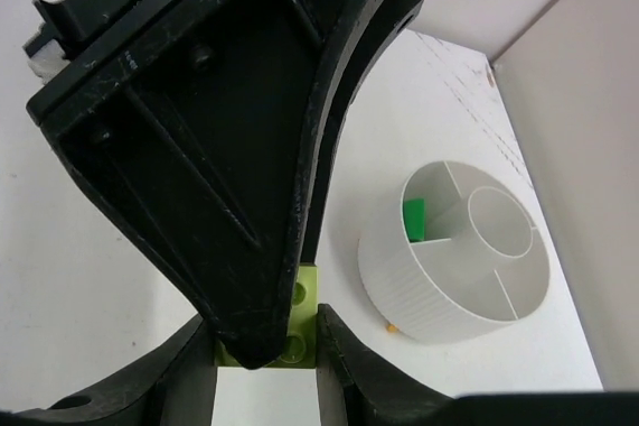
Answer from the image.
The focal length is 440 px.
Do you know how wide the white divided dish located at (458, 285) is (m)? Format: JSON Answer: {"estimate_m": 0.142}
